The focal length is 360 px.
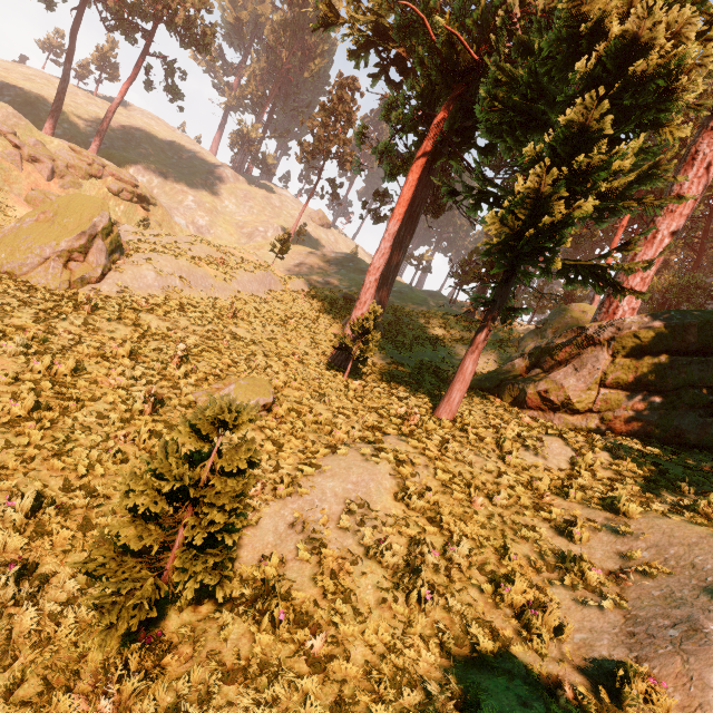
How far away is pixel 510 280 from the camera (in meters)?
13.0

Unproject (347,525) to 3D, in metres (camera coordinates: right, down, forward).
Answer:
(-0.19, 3.38, 7.14)

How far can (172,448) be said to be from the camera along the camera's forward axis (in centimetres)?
454

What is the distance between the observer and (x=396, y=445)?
32.6ft

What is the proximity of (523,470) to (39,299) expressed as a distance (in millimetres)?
18130

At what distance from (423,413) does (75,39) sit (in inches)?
2296

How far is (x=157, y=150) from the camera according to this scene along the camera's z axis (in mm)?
60188

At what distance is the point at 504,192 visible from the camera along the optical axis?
1381 cm

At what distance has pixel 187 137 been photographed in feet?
258

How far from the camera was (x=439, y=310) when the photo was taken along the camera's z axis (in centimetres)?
4084

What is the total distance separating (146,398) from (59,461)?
2621mm

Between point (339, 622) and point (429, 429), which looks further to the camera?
point (429, 429)

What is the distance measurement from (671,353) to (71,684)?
59.0 feet

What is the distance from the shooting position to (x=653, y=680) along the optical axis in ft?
14.9

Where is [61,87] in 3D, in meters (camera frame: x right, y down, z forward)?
(-33.84, -30.90, 40.94)

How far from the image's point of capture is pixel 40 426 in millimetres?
7242

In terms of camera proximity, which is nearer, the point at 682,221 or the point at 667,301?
the point at 682,221

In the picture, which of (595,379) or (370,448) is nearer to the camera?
(370,448)

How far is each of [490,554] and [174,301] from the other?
1742cm

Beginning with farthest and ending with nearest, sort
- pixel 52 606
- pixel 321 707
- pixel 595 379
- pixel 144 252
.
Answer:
pixel 144 252, pixel 595 379, pixel 52 606, pixel 321 707

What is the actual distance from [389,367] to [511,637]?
49.2 feet

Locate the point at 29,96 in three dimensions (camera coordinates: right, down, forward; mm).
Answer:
(-43968, -34979, 47938)

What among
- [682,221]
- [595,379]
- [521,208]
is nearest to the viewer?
[521,208]
